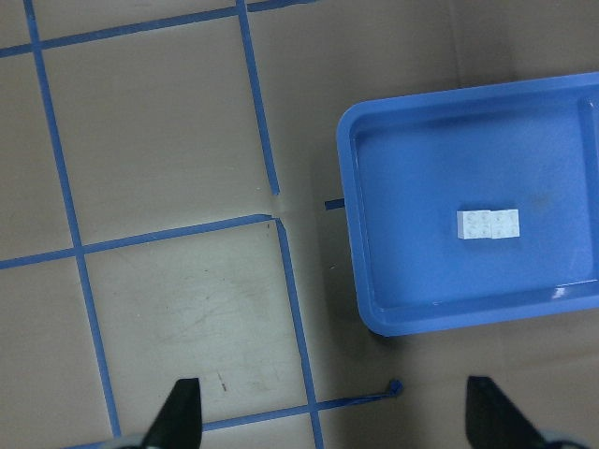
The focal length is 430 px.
The depth of the blue tray at <427, 156> is 51.1 centimeters.
Measured left/right from the fingertips, the blue tray at <427, 156> sits 13.2 centimeters to the right.
Going by the hand-eye camera, the hand must shift toward the blue tray at <427, 156> up.
